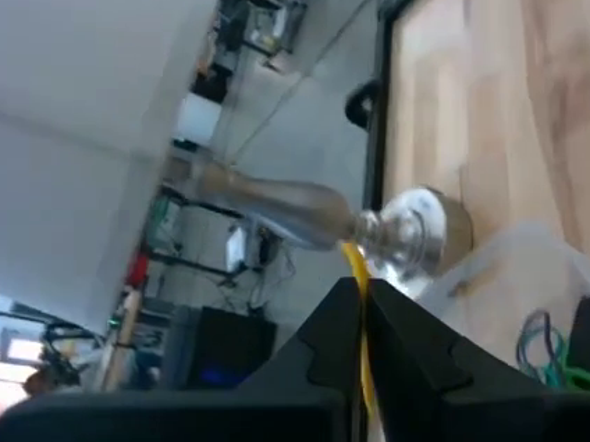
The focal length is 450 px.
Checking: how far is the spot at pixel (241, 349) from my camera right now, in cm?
267.4

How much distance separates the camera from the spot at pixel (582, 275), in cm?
29.6

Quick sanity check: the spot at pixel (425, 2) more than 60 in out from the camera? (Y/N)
N

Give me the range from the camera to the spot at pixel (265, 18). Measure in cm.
463.0

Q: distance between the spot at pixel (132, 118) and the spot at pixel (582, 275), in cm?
29.9

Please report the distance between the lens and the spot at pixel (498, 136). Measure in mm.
408

